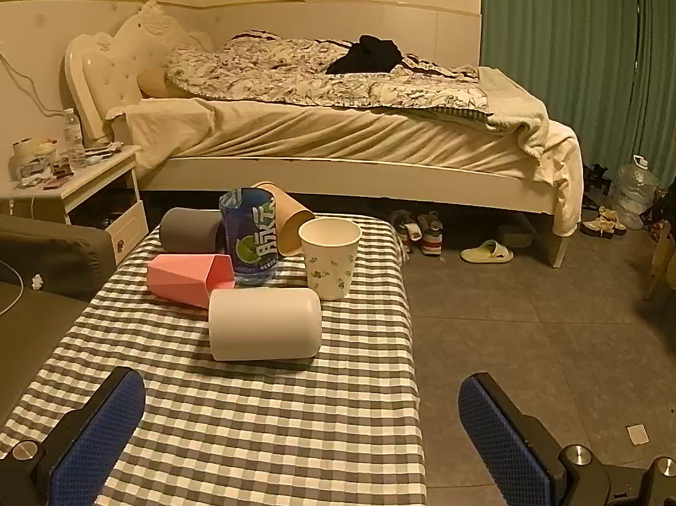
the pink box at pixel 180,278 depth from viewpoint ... 41.0 cm.
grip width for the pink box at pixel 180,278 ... 5.7 cm.
